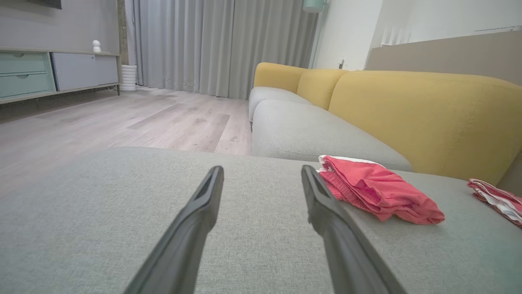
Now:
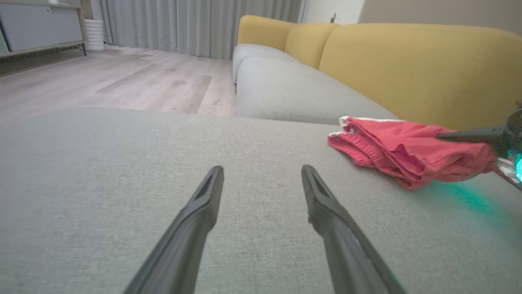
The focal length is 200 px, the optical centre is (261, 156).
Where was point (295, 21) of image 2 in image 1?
[306, 66]
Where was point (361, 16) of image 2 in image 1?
[367, 63]
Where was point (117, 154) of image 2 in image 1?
[165, 186]
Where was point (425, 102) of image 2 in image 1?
[428, 143]
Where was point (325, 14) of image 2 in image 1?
[334, 60]
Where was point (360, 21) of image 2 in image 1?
[366, 68]
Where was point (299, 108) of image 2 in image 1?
[309, 148]
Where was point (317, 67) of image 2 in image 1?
[327, 108]
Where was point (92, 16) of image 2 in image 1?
[128, 62]
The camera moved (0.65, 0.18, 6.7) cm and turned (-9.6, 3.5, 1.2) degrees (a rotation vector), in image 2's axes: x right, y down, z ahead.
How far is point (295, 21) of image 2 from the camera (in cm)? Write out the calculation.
Same point in image 1: (306, 66)
Lens distortion: small
Corrected for the turn = (306, 66) rotated by (9.6, -3.5, -1.2) degrees = (295, 23)
Disparity in y = 23 - 21 = 2 px, too small to triangulate
Depth ~ 326.8 cm
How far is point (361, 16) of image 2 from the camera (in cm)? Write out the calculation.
Same point in image 1: (367, 63)
Lens distortion: small
Corrected for the turn = (367, 63) rotated by (9.6, -3.5, -1.2) degrees = (359, 20)
Disparity in y = 20 - 16 = 4 px, too small to triangulate
Depth ~ 157.0 cm
